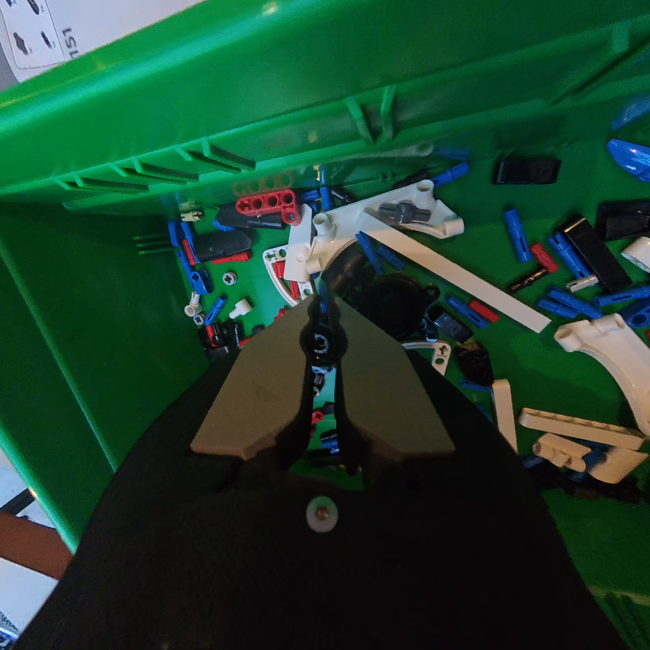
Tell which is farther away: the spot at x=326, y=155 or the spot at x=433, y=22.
the spot at x=326, y=155
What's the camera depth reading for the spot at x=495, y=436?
2.7 in
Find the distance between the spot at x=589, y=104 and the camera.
2.8 in
